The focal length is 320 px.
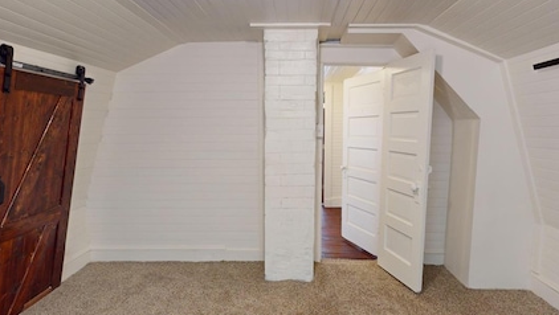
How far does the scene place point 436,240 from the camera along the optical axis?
322 cm

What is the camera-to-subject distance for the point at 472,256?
271cm

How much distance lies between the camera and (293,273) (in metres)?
2.91

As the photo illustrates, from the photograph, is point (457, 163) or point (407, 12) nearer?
point (407, 12)

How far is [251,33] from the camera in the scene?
2.89 metres

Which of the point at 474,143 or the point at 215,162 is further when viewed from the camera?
the point at 215,162

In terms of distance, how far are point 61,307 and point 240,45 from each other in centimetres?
266

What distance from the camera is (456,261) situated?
2.95 m

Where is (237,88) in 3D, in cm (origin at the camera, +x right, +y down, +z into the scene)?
(-41, -69, 321)

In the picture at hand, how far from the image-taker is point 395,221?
9.69ft

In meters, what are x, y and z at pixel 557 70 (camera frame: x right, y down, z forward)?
(1.77, -0.55, 2.02)

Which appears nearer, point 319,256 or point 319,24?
point 319,24

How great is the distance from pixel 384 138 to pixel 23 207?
298 centimetres

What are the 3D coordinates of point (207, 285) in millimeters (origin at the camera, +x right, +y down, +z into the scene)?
(-626, 1117, 2834)

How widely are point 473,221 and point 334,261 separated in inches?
52.9

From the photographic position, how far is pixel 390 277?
9.68ft

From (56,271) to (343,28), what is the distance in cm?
318

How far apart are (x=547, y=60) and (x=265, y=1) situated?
1.89 meters

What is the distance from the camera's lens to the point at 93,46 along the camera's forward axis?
2.51 metres

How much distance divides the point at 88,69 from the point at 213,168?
1.38 metres

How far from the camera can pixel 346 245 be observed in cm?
391
